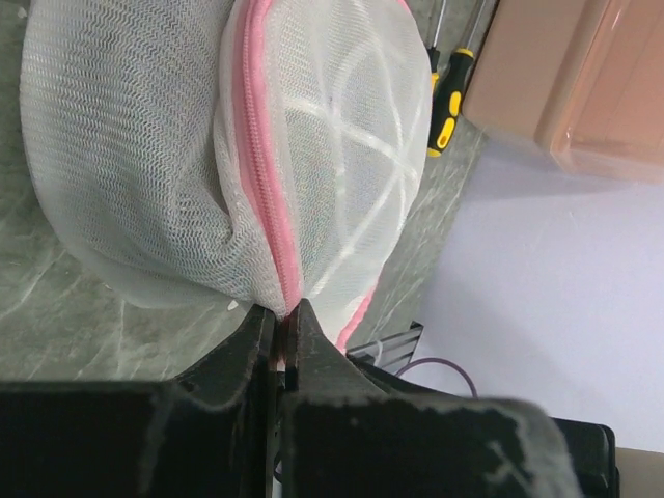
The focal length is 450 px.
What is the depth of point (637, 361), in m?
0.57
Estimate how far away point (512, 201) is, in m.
0.66
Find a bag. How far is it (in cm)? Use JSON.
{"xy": [225, 118], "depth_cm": 11.8}
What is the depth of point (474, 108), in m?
0.48
